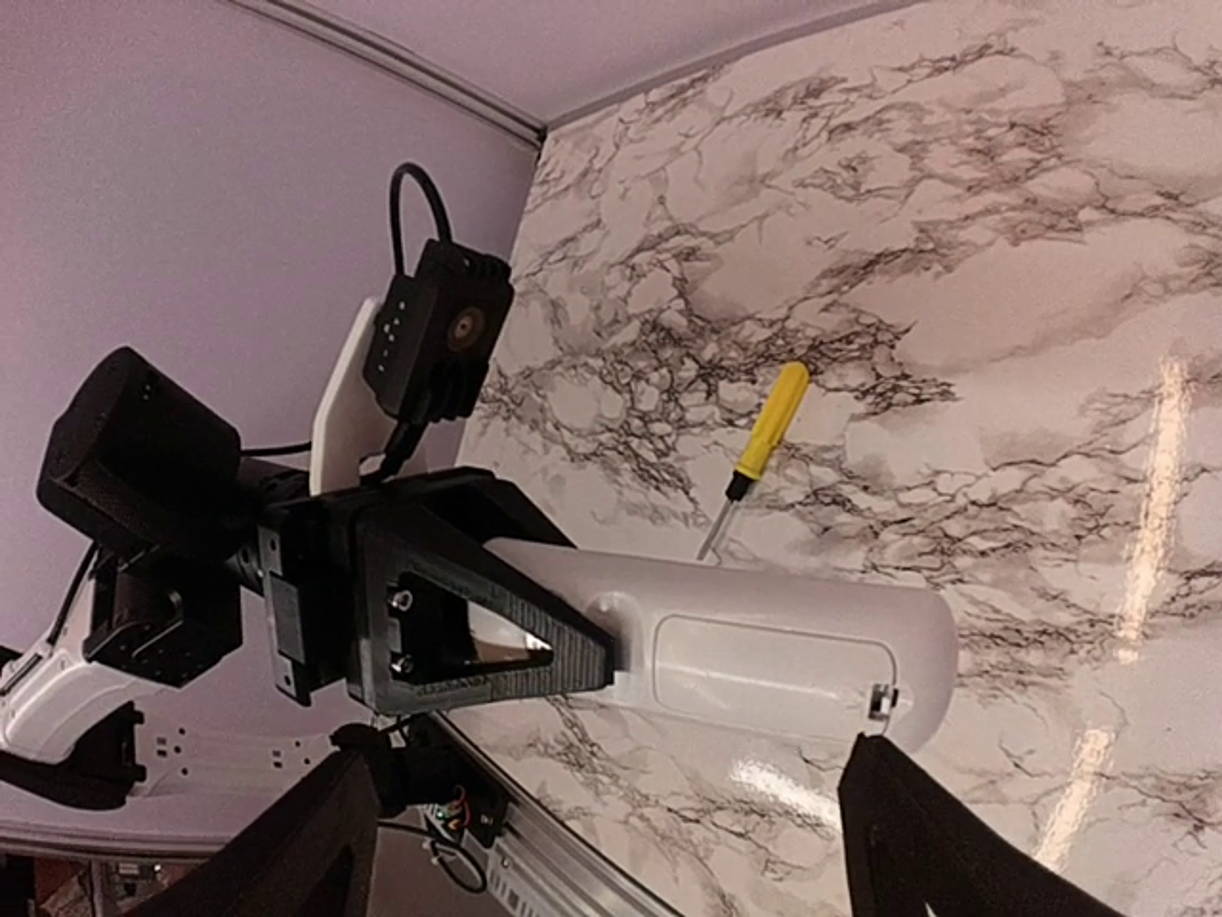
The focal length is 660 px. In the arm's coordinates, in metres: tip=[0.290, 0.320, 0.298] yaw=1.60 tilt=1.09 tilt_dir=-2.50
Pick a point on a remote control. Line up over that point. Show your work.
Remote control: pixel (764, 650)
Spot straight below the gripper: (836, 736)
Offset right in the picture: about -0.012 m
Offset up in the picture: about 0.023 m
Picture right, in the arm's axes = (cos(yaw), sin(yaw)) = (cos(1.60), sin(1.60)) = (-0.029, 1.000)
Picture up, in the arm's axes = (-sin(yaw), cos(yaw)) = (-1.000, -0.029)
Move = offset right * picture right + offset up * picture up = -0.012 * (-0.029, 1.000) + 0.023 * (-1.000, -0.029) = (-0.023, -0.013) m
Target = tip + move = (0.290, 0.320) + (-0.023, -0.013) = (0.267, 0.307) m
Length of the move = sqrt((-0.023)^2 + (-0.013)^2) = 0.026 m
Lined up already (within 0.02 m)? 0.026 >= 0.02, so no
